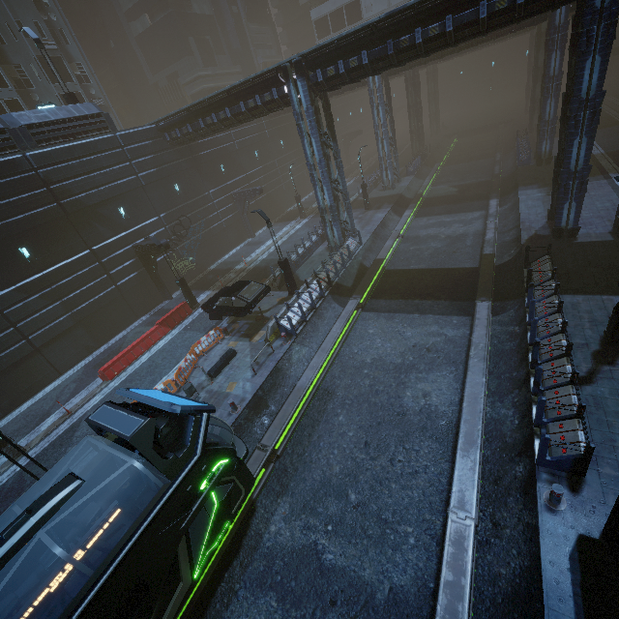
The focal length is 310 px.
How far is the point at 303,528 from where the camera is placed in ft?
31.5

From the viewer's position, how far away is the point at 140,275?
938 inches

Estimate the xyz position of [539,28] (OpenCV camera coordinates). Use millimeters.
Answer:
(24052, -29419, 32406)

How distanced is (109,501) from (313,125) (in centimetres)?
2047

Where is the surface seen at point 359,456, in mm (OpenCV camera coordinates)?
(1778, 5230, 11047)

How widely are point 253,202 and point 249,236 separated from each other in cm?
401

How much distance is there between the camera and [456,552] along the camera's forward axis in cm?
755

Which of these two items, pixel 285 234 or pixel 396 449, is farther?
pixel 285 234

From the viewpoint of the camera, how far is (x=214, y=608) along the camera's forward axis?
856cm

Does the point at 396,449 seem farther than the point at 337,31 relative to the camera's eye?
No

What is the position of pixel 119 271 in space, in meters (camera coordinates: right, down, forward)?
(-13.81, -2.78, 22.48)

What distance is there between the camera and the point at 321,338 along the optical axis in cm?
1698

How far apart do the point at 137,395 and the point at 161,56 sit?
5733 centimetres

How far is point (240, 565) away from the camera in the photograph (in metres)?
9.26

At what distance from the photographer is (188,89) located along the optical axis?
45.8 meters

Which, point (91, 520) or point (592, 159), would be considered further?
point (592, 159)

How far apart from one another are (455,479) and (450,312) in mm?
9150

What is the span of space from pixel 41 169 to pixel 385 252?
22.3 m

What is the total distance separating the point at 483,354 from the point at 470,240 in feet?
41.1

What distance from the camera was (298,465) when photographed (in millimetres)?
11391

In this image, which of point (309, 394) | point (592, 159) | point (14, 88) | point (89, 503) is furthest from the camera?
point (14, 88)

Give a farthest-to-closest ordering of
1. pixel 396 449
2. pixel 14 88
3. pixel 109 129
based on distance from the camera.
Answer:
pixel 14 88 → pixel 109 129 → pixel 396 449

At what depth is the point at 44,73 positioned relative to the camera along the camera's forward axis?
29516 millimetres
